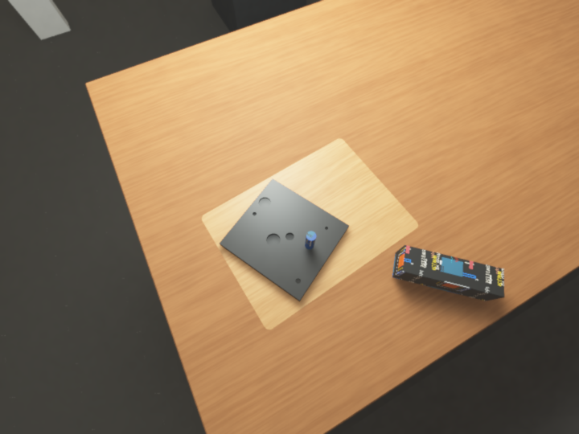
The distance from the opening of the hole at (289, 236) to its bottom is 0.7 centimeters.
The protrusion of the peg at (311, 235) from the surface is 4.5 centimeters.
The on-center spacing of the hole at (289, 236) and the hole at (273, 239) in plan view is 2.6 centimeters.
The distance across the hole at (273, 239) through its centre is 2.2 centimeters.
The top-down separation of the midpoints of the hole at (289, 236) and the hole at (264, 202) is 7.3 centimeters.
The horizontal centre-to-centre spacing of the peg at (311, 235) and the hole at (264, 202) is 10.3 centimeters.
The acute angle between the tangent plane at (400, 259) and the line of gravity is 1°.
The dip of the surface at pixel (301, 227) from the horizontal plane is 0°.
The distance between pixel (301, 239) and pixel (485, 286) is 26.1 centimeters.
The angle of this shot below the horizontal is 67°.
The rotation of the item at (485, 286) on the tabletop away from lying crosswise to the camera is 15°.
